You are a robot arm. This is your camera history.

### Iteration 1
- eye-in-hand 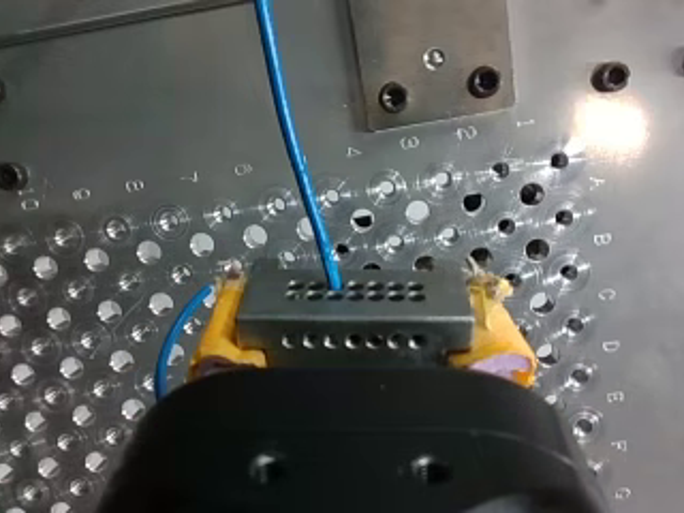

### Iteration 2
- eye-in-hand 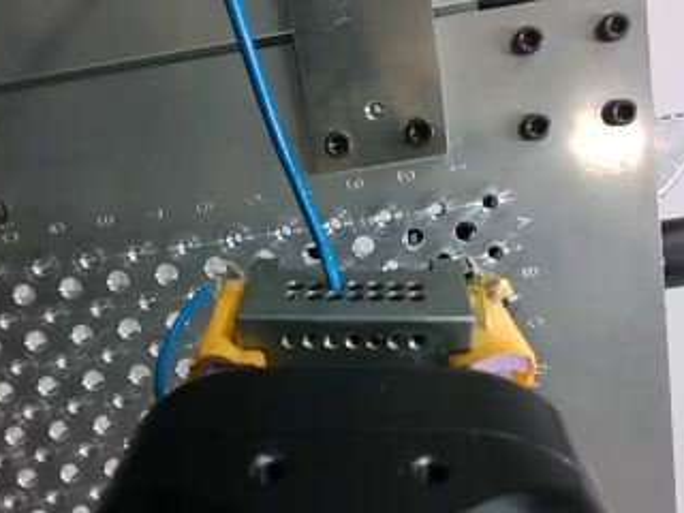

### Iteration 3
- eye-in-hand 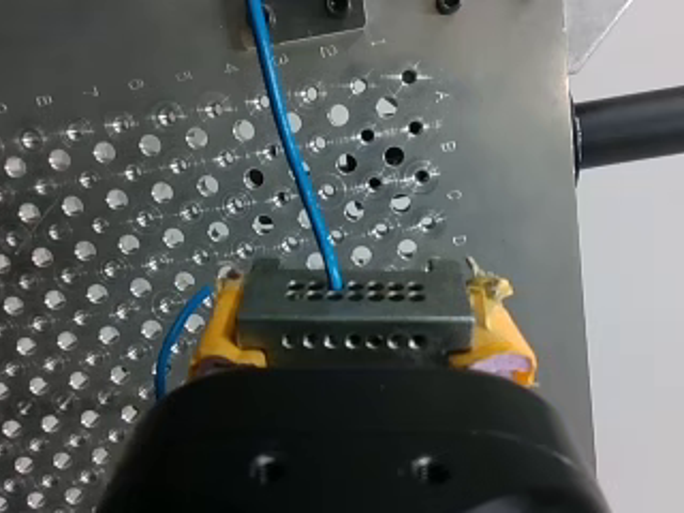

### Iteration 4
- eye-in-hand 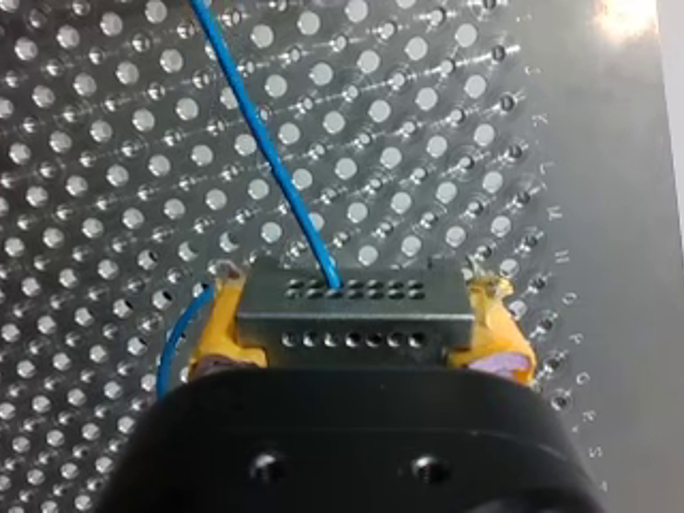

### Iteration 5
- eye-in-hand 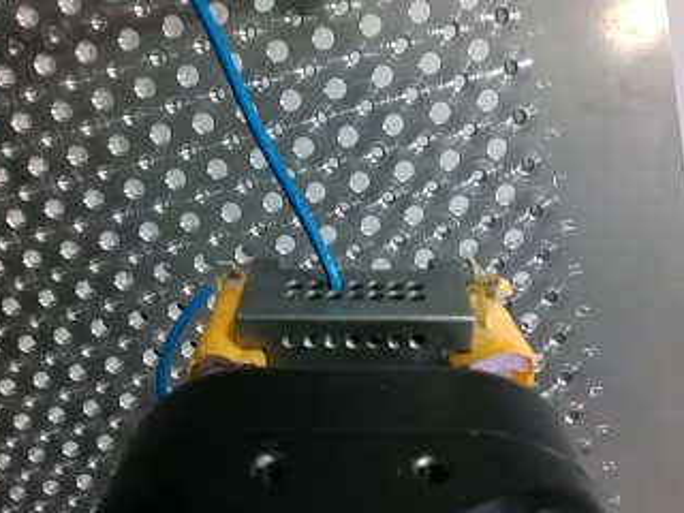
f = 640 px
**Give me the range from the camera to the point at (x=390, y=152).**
27.6 cm.

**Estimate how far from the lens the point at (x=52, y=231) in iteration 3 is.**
28.6 cm.

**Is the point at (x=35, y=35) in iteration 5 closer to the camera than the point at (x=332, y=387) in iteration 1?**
Nope.

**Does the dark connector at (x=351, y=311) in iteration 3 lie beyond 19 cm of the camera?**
Nope.

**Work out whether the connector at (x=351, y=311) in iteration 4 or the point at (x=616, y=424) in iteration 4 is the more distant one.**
The point at (x=616, y=424) in iteration 4.

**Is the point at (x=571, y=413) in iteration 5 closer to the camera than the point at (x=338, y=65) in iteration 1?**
Nope.

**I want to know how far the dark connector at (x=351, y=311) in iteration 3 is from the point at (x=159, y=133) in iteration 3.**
18.3 cm.

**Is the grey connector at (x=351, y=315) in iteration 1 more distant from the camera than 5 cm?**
Yep.

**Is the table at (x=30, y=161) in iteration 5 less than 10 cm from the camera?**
Nope.

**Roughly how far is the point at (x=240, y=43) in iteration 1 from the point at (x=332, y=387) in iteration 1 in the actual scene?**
16.9 cm.

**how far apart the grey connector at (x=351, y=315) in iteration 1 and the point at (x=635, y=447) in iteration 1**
17.8 cm.

